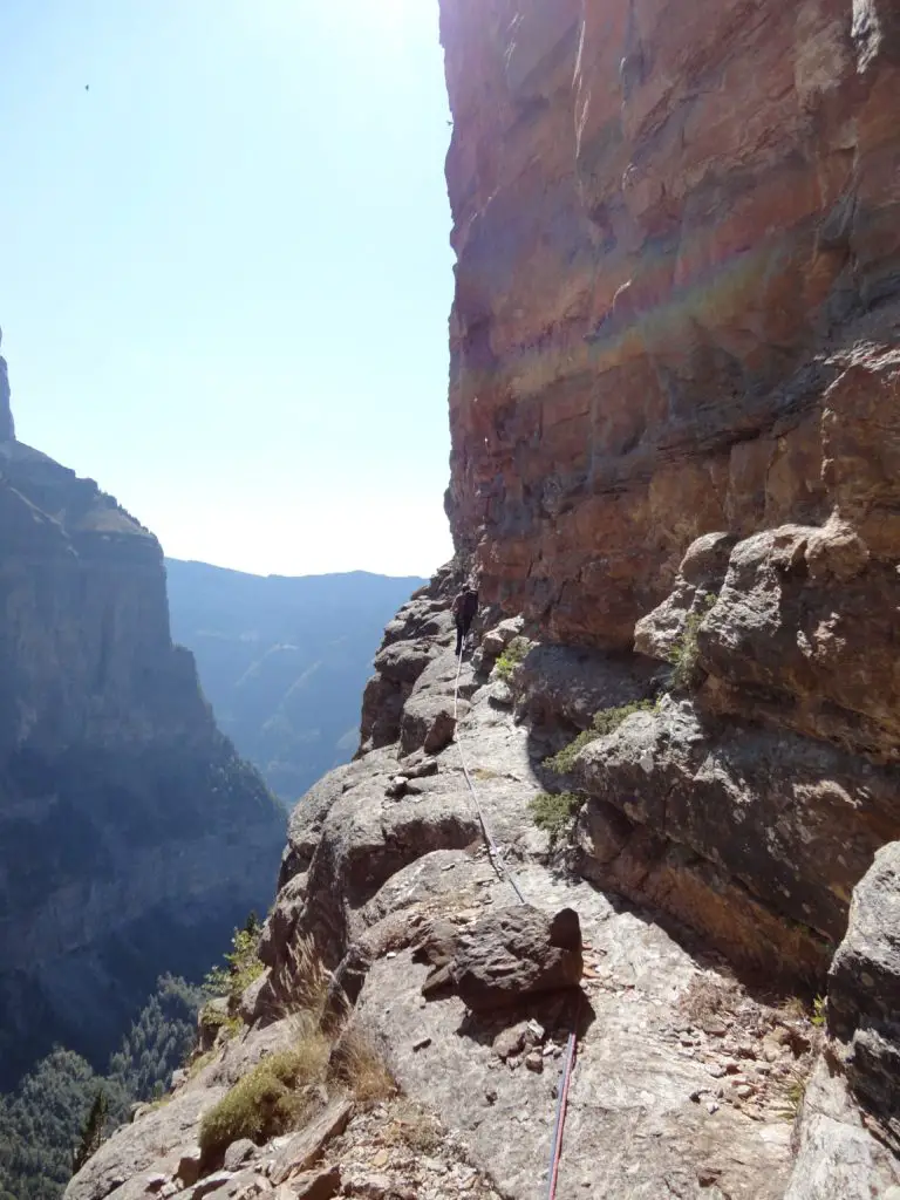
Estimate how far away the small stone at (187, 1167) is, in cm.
605.9
